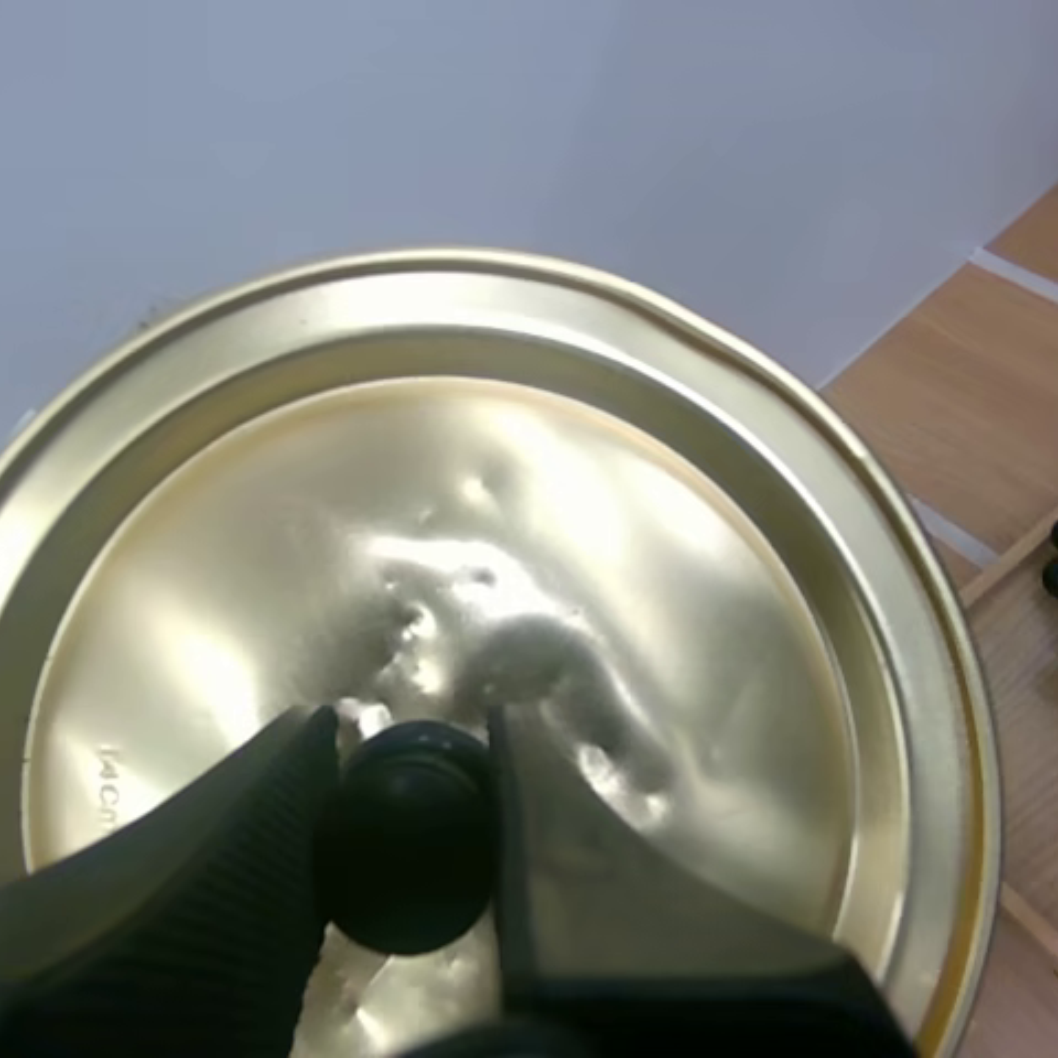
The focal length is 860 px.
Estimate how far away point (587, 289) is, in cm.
13.8
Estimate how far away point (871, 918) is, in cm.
13.2
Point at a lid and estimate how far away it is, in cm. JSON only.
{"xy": [428, 483], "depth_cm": 14.6}
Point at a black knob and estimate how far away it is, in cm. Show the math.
Position in the image: (404, 849)
Endpoints: (405, 724), (405, 953)
Size in the image = 953 - 724 = 229 px
Real size ≈ 3.0 cm
Distance = focal length × real size / size in the image = 860 × 3.0 / 229 = 11.3 cm
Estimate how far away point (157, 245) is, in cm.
24.9
